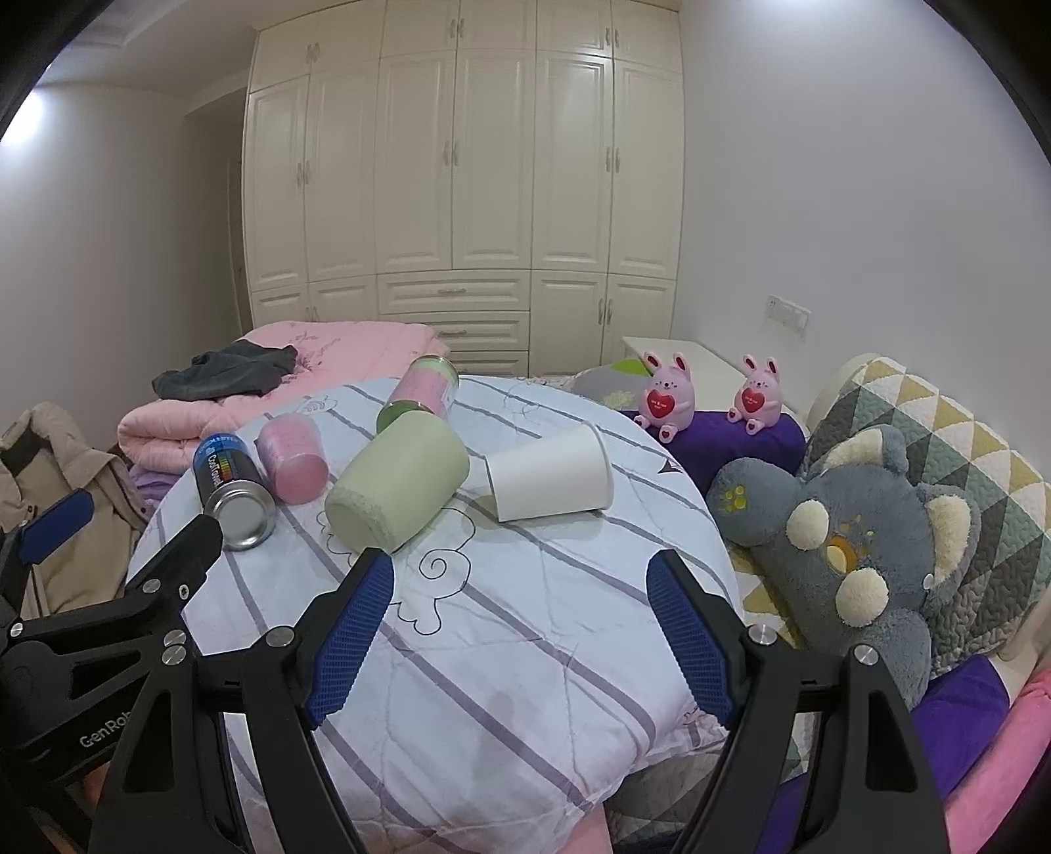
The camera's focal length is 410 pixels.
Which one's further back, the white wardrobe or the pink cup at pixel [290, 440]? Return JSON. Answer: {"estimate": "white wardrobe"}
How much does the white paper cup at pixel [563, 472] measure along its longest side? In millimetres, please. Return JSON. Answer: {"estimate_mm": 87}
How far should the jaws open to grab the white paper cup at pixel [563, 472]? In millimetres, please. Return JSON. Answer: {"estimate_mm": 58}
